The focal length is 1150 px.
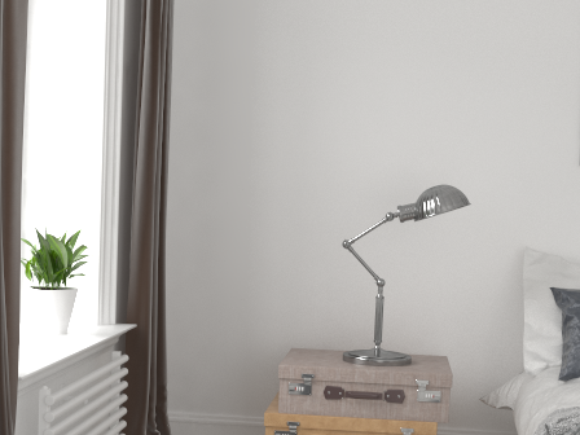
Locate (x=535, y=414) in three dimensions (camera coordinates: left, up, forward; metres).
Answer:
(-0.86, -0.69, 3.96)

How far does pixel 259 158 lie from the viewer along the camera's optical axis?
4.98 metres

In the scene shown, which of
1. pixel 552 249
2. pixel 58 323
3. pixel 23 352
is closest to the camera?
pixel 23 352

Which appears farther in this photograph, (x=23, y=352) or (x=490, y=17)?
(x=490, y=17)

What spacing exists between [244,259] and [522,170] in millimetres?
1250

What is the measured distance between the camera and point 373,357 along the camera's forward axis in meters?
4.35

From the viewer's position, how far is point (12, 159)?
9.37 ft

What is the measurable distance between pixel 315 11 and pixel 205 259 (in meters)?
1.16

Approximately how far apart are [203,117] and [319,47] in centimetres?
58

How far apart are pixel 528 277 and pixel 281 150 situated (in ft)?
3.87

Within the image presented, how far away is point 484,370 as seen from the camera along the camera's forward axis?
16.1ft

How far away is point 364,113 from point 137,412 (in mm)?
1611

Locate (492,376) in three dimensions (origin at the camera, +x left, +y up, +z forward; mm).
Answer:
(-873, -683, 4896)

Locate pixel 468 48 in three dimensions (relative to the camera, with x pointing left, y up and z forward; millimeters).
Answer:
(-751, 709, 4888)

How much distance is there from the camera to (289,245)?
16.3 feet

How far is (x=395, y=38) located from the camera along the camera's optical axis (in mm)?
4918

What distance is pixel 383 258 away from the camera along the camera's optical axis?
4.93m

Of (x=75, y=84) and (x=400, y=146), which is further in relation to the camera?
(x=400, y=146)

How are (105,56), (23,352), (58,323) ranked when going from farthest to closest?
(105,56) → (58,323) → (23,352)

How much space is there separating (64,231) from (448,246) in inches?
65.2

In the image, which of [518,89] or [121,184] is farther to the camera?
[518,89]

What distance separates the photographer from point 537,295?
4585 millimetres

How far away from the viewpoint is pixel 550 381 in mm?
4234
